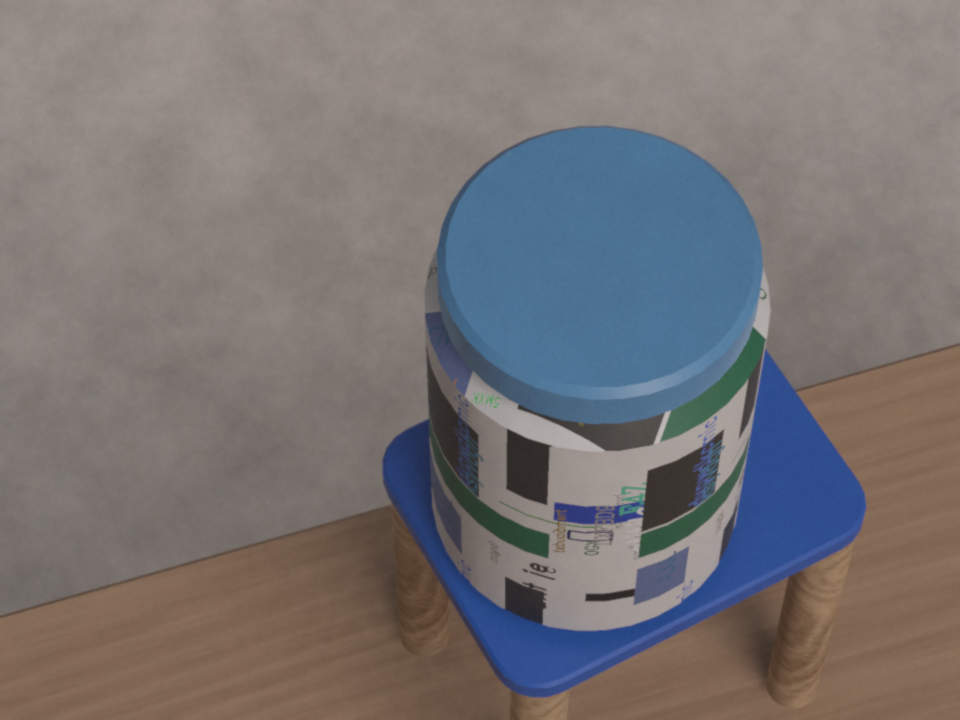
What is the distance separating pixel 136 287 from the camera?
5.292 ft

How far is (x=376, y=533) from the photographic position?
846 mm

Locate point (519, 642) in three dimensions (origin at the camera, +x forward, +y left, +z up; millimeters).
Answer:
(702, -10, -73)

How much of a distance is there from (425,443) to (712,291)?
0.466 feet

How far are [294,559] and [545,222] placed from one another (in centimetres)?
24.9

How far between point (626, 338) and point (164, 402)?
99.0 cm

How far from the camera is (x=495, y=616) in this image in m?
0.706

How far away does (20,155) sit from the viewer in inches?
65.44

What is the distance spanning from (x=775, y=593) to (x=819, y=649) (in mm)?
55

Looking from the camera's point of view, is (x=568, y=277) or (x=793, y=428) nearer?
(x=568, y=277)

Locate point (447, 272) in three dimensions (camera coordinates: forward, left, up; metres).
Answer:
(0.616, 0.007, 0.020)

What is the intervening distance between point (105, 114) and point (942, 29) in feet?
1.732

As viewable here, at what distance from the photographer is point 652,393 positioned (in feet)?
1.974

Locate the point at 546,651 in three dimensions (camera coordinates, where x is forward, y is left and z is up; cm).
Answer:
(70.1, -1.7, -7.5)

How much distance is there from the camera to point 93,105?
168.1cm

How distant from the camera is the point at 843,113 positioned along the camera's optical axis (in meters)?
1.677

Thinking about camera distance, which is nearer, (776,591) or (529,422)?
(529,422)

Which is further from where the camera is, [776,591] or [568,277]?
[776,591]

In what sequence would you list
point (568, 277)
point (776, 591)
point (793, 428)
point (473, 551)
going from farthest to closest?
point (776, 591) → point (793, 428) → point (473, 551) → point (568, 277)

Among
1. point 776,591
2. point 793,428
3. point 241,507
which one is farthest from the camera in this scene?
point 241,507

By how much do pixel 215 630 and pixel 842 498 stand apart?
21.2cm

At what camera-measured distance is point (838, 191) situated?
1647 mm

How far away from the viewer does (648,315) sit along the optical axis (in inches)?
24.00
